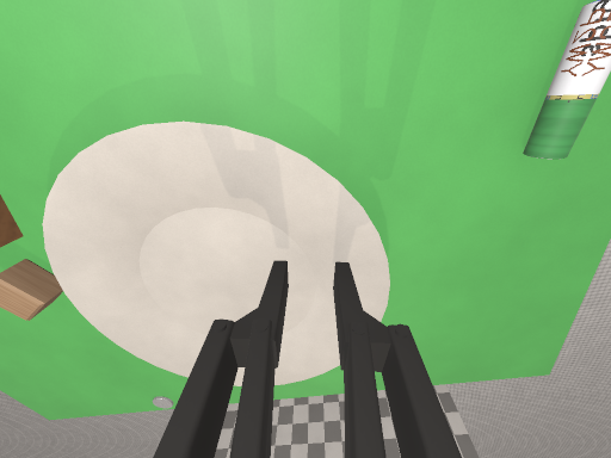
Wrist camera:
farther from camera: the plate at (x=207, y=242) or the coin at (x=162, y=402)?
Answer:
Given the plate at (x=207, y=242) and the coin at (x=162, y=402), the farther one from the lens is the coin.
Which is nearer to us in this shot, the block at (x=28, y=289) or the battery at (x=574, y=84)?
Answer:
Of the block at (x=28, y=289) and the battery at (x=574, y=84), the one in front from the camera's view is the battery.
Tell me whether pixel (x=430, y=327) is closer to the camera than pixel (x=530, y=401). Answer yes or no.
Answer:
yes
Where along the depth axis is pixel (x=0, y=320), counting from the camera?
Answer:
Along the camera's viewing axis, pixel (x=0, y=320) is 7.2 inches out.
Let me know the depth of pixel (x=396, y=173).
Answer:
From where the picture was taken, pixel (x=396, y=173) is about 4.5 inches away.
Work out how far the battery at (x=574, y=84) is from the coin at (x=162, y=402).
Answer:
Straight-line distance, the battery at (x=574, y=84) to the coin at (x=162, y=402): 14.2 inches.
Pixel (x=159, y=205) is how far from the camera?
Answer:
The camera is separated from pixel (x=159, y=205) by 4.7 inches.
